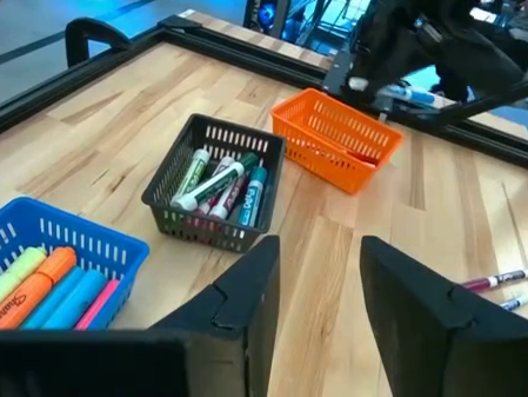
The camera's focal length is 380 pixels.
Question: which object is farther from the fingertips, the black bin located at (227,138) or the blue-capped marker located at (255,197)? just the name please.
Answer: the black bin

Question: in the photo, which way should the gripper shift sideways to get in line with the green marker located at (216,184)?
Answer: left

